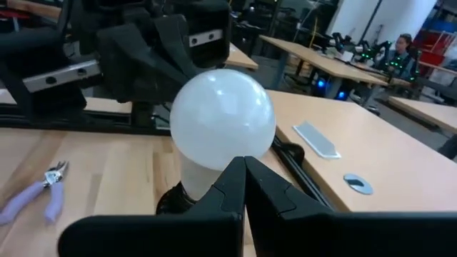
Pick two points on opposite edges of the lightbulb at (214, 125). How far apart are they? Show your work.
Real span ≈ 5.3 cm
Opposite edges: (179, 150), (265, 91)
Apparent span = √((265 − 179)² + (150 − 91)²) = 104 px
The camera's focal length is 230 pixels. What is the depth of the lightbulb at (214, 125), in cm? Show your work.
Distance = focal length × real span / apparent span = 230 × 5.3 / 104 = 11.7 cm
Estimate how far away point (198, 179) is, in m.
0.127
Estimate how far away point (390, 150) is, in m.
0.852
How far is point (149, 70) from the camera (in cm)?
16.4
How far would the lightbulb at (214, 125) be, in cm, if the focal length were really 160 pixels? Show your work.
Distance = focal length × real span / apparent span = 160 × 5.3 / 104 = 8.2 cm
